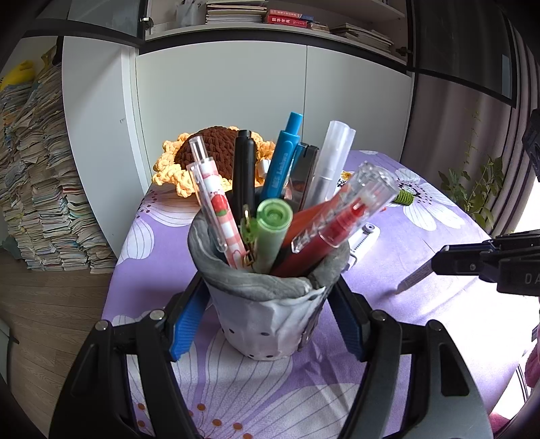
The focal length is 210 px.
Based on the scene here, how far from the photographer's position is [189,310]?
0.268ft

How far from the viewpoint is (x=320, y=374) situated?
0.369ft

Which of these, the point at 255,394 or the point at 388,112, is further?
the point at 388,112

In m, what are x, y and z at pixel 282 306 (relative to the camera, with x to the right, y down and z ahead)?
(0.004, 0.031, 0.069)

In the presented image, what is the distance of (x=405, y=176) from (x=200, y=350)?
0.495 metres

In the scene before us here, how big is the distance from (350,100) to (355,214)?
75.0cm

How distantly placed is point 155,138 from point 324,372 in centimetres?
68.2

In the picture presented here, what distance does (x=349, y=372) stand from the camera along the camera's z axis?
0.366 feet

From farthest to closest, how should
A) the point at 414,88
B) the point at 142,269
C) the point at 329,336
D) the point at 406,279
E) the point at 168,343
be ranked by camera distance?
the point at 414,88 → the point at 142,269 → the point at 406,279 → the point at 329,336 → the point at 168,343

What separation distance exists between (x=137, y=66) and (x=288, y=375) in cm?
73.1

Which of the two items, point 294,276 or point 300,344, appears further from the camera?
point 300,344

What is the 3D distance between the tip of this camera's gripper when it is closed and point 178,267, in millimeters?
110

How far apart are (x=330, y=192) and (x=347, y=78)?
72.0 cm

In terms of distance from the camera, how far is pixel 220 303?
80 mm

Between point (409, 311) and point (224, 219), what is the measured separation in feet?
0.594

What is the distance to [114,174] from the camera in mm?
492

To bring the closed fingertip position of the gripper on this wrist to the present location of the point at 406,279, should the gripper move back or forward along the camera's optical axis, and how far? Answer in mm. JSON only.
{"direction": "forward", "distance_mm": 28}

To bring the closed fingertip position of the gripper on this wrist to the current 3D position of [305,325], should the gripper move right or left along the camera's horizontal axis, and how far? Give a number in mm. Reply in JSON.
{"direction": "right", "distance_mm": 17}

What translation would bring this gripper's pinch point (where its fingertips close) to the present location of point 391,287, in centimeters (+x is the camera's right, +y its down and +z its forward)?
(11.9, 3.1, 4.1)

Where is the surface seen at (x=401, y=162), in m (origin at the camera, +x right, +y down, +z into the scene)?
(0.658, -0.294, 0.871)

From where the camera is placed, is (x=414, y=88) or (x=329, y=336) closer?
(x=329, y=336)

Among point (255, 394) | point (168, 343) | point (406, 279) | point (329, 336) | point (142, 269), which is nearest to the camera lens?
point (168, 343)

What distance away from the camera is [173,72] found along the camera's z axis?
430 mm

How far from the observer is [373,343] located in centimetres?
6.3

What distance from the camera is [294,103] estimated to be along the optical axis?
23.15 inches

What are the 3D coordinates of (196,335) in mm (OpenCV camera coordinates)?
(-56, 87, 132)

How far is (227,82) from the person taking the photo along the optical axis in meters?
0.498
